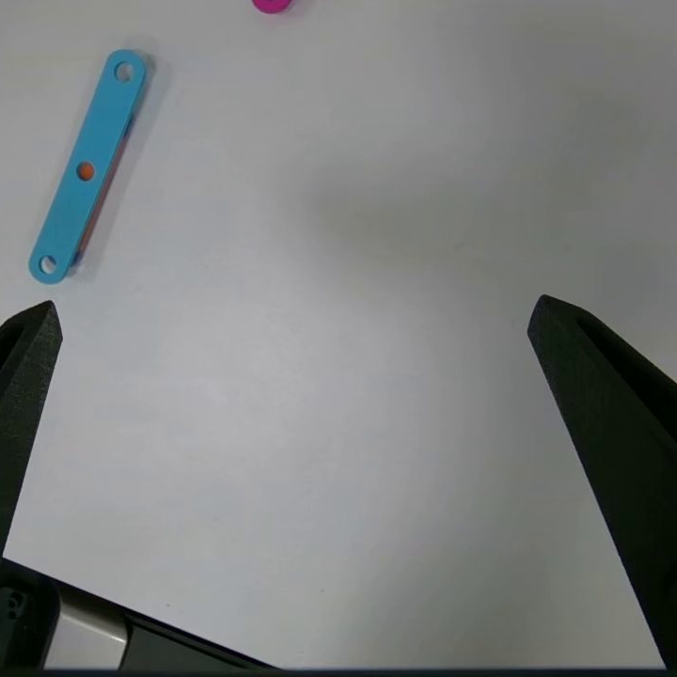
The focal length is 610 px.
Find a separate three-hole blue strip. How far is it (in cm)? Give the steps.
Location: (124, 73)
Endpoints: (45, 282), (135, 51)
Size in the image = sqrt((135 - 45)^2 + (282 - 51)^2) = 248 px
True size: about 11.9 cm
Depth = focal length * true size / size in the image = 610 * 11.9 / 248 = 29.3 cm
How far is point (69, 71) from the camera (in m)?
0.306
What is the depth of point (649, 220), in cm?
27.6
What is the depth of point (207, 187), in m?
0.304
